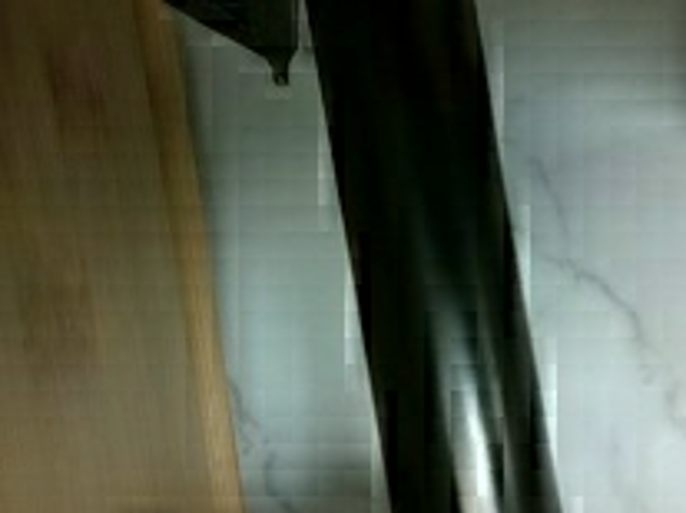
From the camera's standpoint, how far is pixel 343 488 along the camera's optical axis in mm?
215

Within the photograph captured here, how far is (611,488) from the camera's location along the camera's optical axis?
208 mm

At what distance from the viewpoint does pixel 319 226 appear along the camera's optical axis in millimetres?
218

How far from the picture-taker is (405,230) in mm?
107

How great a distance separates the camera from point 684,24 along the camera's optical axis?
20.9cm

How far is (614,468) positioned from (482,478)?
0.111 m

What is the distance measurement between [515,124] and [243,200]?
0.060 metres

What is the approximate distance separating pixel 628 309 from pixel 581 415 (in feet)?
0.078

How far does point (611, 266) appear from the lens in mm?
210

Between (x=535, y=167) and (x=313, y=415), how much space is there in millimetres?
70

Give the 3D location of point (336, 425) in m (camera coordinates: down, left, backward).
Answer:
(0.036, 0.001, -0.215)

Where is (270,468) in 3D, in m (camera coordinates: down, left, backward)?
(0.045, 0.015, -0.216)

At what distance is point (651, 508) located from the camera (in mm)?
207

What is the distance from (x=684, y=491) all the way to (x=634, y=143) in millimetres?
71

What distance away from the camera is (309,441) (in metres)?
0.216

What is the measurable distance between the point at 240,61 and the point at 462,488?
136mm

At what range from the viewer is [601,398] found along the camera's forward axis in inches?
8.23

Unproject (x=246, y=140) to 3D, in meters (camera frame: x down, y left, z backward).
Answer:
(-0.025, 0.021, -0.220)
